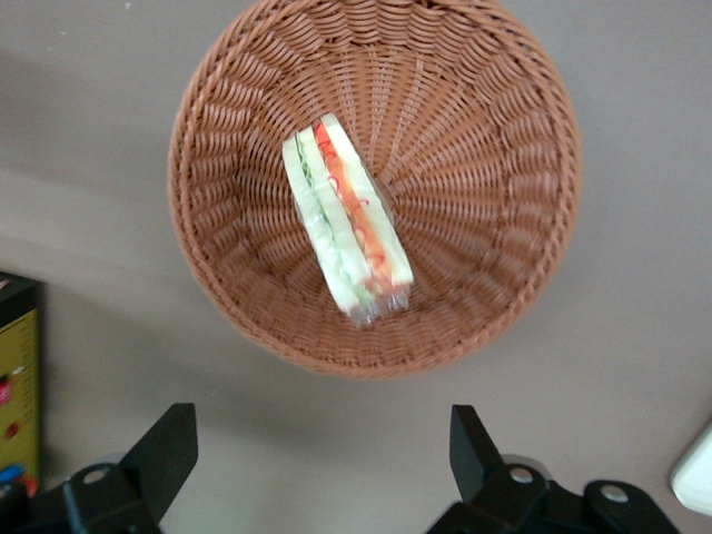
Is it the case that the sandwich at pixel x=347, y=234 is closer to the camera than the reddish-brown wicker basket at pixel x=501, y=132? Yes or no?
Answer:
Yes
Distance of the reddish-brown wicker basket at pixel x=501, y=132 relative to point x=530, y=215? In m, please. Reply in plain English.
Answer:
The actual distance between point x=530, y=215 and the reddish-brown wicker basket at pixel x=501, y=132 is close to 0.067 m.
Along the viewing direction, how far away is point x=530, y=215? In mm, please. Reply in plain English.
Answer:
The distance between the lens and point x=530, y=215 is 331 mm.
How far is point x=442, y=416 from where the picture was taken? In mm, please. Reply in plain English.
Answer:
Point x=442, y=416 has a depth from the camera of 439 mm.
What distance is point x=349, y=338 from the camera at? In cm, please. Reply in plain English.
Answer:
From where the picture was taken, point x=349, y=338 is about 37.2 cm away.
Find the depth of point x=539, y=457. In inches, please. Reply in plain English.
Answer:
Point x=539, y=457 has a depth from the camera of 17.8 in.
